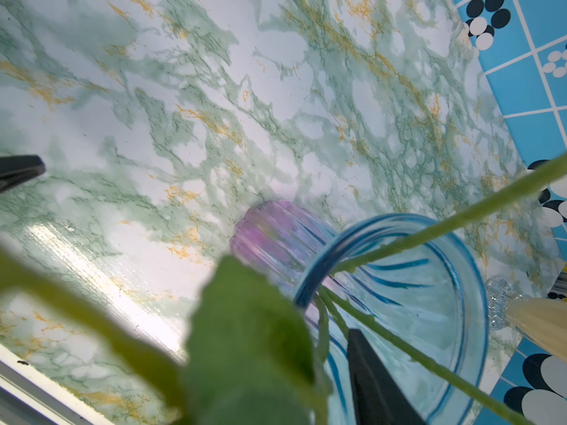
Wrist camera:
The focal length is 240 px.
Operator: Is it the spot at pixel (383, 183) or the spot at pixel (150, 317) that's farther from the camera?
Robot: the spot at pixel (383, 183)
Operator: Is it the spot at pixel (565, 101) or the spot at pixel (88, 365) that's farther from the camera?
Robot: the spot at pixel (565, 101)
Operator: Is it the spot at pixel (34, 413) or the spot at pixel (373, 26) that's farther from the camera?
Robot: the spot at pixel (373, 26)
